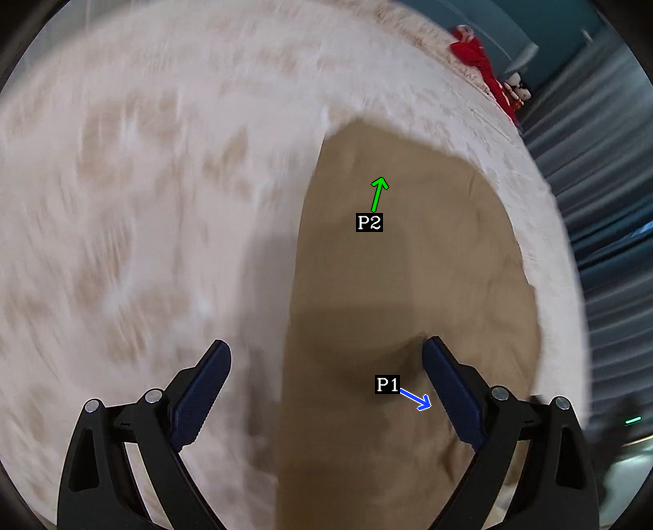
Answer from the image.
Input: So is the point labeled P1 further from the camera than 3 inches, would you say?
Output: Yes
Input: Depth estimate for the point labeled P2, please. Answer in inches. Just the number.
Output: 5.8
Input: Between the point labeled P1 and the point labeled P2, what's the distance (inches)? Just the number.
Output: 5.2
